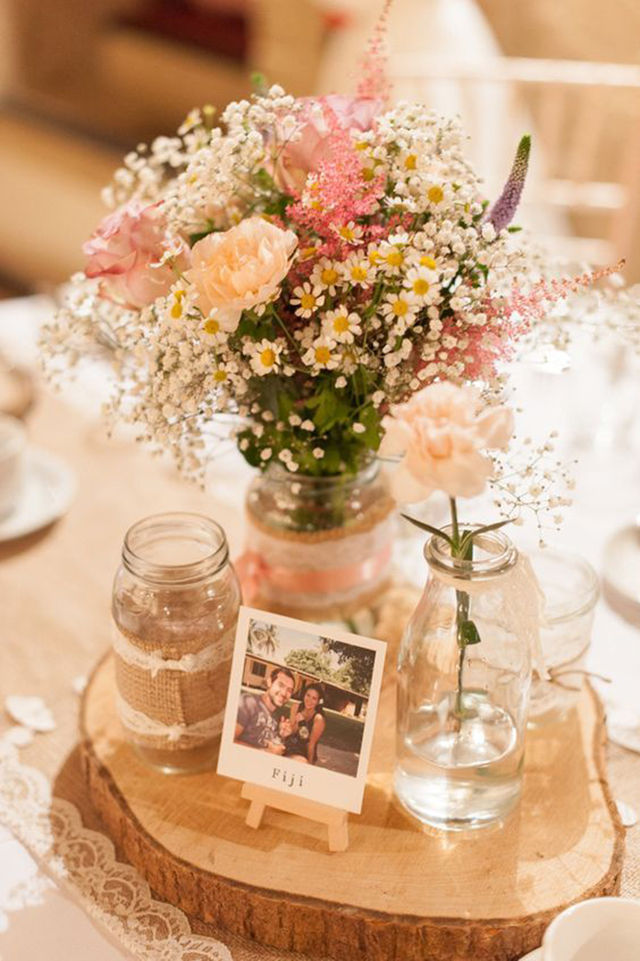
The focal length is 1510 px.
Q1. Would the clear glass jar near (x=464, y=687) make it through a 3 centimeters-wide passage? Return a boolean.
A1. False

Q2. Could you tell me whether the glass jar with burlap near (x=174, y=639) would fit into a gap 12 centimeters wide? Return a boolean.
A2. True

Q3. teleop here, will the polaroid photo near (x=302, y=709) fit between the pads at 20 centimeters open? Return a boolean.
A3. True

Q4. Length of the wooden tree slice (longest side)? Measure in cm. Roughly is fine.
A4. Approx. 29 centimeters

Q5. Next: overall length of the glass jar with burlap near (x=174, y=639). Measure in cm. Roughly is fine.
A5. Approx. 15 centimeters

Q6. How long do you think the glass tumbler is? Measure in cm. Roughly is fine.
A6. Approx. 10 centimeters

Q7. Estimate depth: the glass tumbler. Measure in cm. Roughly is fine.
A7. Approx. 92 centimeters

